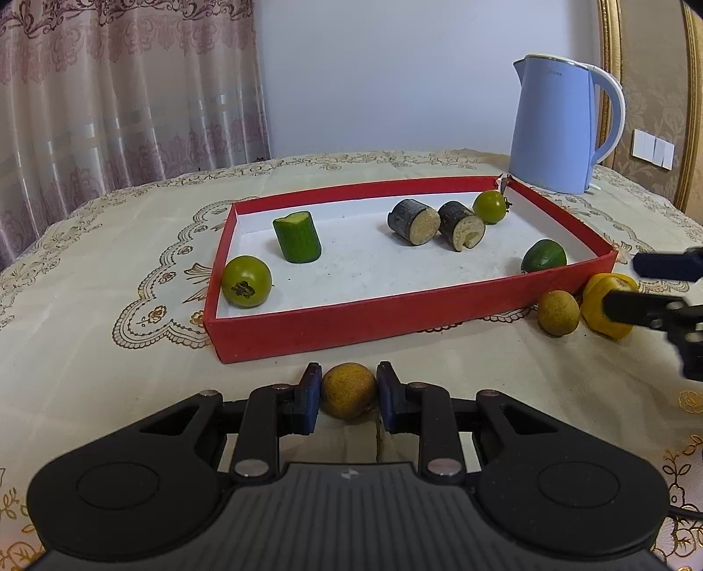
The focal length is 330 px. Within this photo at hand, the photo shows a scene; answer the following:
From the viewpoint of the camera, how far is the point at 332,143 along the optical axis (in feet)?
3.943

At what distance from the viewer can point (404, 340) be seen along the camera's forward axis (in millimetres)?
194

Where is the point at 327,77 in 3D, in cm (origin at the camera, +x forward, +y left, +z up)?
(104.6, 8.3, 80.7)

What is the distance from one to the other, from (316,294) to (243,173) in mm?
398

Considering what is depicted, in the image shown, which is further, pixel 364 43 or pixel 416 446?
pixel 364 43

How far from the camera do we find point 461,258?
0.872 feet

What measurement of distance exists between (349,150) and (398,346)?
3.833 ft

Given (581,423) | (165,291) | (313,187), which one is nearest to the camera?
(581,423)

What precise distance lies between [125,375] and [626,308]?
303 mm

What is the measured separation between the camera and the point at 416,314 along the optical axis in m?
0.186

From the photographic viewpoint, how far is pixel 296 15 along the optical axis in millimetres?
908

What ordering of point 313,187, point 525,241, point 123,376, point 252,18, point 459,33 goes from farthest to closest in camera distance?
point 252,18, point 459,33, point 313,187, point 525,241, point 123,376

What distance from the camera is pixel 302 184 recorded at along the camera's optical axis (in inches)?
17.75

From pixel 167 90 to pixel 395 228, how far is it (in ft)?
3.087

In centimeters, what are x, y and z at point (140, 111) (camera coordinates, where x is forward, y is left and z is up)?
(70.1, 60.3, 52.1)

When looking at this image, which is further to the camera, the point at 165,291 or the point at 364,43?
the point at 364,43

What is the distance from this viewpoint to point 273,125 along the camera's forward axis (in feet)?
3.982

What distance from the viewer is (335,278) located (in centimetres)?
24.7

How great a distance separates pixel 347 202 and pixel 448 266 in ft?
0.434

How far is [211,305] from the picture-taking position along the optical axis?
0.182 meters

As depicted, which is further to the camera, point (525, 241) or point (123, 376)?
point (525, 241)

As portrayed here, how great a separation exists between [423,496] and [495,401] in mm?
46

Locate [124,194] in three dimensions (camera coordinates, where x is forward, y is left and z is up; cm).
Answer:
(53.5, 45.8, 19.8)
